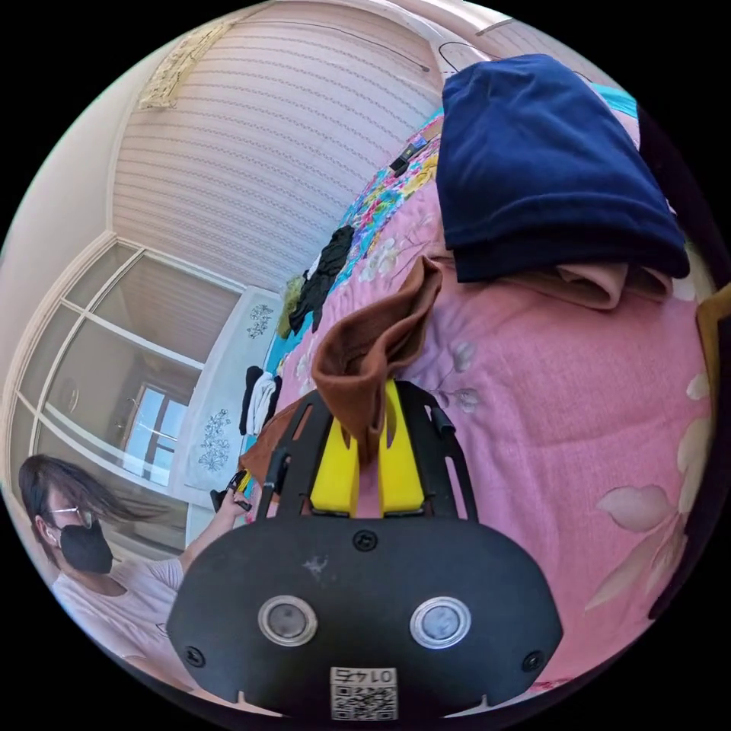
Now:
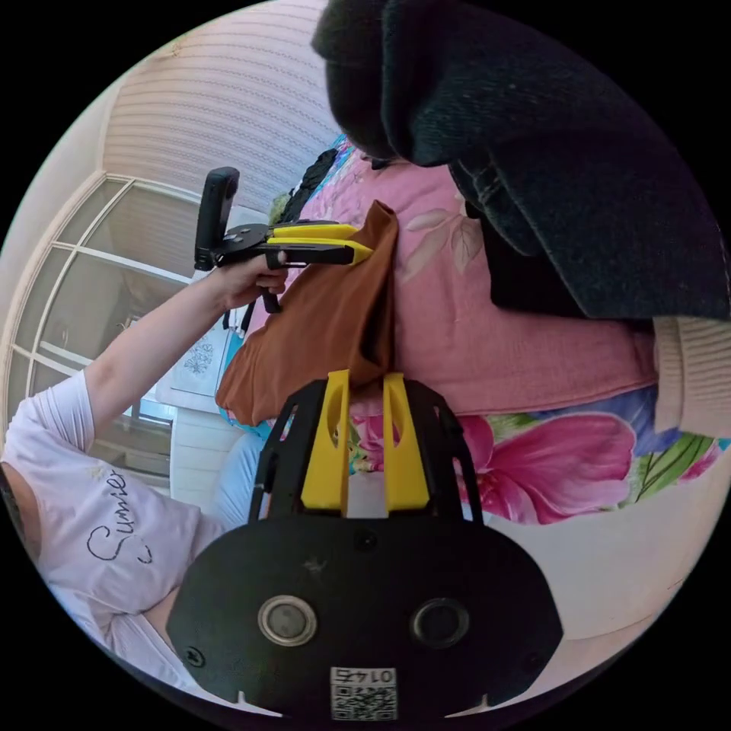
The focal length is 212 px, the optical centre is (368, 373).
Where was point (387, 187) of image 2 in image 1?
[535, 356]
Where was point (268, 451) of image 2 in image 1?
on the gripper
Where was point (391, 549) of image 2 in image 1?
on the gripper
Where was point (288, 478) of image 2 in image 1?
on the gripper
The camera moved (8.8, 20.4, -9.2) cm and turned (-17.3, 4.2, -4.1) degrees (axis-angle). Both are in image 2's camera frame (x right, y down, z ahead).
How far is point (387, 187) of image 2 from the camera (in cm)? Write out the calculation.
Same point in image 1: (535, 356)
Lens distortion: too large to triangulate
Estimated depth ≈ 21.9 cm
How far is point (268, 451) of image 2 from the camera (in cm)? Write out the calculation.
Same point in image 1: it moves with the camera, so can't triangulate
Estimated depth ≈ 7.4 cm
